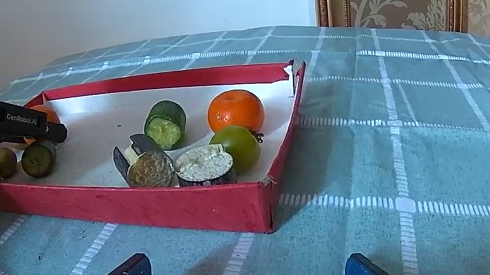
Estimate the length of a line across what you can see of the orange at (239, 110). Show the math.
True size: about 4.3 cm
Edge pixels: (208, 110), (264, 110)
Size in the image = 264 - 208 = 56 px
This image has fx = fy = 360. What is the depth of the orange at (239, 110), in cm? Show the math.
Depth = focal length * true size / size in the image = 360 * 4.3 / 56 = 27.6 cm
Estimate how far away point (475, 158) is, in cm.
22.2
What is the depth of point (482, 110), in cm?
28.2
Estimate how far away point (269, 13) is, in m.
0.844
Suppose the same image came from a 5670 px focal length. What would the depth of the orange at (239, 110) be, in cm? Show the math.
Depth = focal length * true size / size in the image = 5670 * 4.3 / 56 = 435.4 cm
